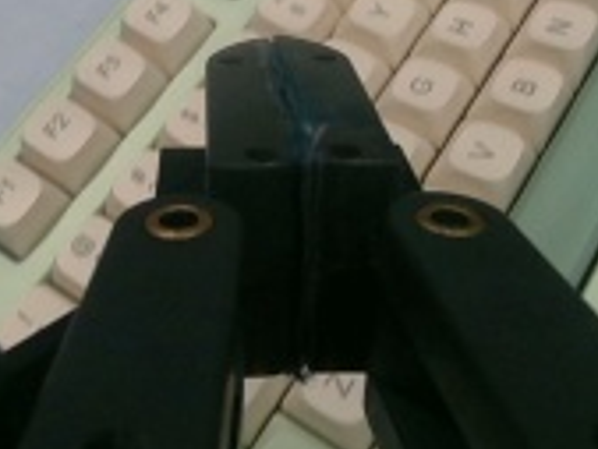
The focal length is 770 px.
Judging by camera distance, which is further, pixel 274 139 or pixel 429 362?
pixel 274 139

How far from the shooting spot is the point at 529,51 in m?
0.18

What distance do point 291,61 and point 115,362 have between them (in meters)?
0.07

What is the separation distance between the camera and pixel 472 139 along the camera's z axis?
16.4 cm

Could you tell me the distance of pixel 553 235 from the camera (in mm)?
155

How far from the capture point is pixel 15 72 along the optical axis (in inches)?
9.13

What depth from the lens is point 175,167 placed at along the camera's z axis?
0.10 m

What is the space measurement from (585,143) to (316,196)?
9.4 cm

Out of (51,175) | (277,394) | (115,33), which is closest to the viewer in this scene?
(277,394)

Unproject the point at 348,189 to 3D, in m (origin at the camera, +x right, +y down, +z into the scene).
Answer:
(0.006, -0.004, 0.089)

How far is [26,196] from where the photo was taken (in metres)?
0.16

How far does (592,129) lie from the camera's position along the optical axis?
163 millimetres

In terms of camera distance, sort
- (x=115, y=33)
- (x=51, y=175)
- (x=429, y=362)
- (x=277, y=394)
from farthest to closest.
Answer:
1. (x=115, y=33)
2. (x=51, y=175)
3. (x=277, y=394)
4. (x=429, y=362)

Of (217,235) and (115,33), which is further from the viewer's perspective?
(115,33)

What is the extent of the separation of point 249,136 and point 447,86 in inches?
3.43

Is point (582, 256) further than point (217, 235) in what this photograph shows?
Yes

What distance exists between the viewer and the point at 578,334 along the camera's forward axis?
0.219 feet

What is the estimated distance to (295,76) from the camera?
11.2 cm

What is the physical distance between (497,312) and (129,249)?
35 millimetres

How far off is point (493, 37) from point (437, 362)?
4.82 inches

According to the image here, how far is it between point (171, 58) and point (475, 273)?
0.412ft

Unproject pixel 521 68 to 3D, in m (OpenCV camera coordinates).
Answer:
(0.049, -0.034, 0.171)

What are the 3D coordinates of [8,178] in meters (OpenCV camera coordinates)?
(-0.064, -0.010, 0.165)
